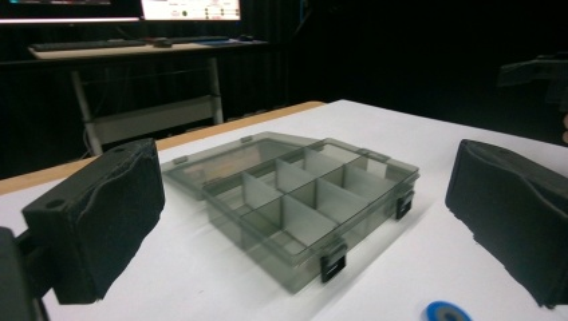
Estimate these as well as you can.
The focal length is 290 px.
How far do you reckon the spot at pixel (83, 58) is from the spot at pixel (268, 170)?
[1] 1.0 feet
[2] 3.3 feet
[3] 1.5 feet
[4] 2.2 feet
2
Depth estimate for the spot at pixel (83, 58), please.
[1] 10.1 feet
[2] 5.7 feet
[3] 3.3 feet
3
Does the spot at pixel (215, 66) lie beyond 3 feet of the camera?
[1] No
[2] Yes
2
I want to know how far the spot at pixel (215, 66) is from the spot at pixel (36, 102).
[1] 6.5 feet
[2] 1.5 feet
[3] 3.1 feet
3
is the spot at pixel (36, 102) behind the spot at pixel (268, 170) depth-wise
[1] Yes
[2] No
1
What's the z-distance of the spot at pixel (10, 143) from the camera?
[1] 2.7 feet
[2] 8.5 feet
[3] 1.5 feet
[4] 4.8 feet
4
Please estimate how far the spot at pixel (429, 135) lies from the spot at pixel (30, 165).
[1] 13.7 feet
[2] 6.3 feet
2
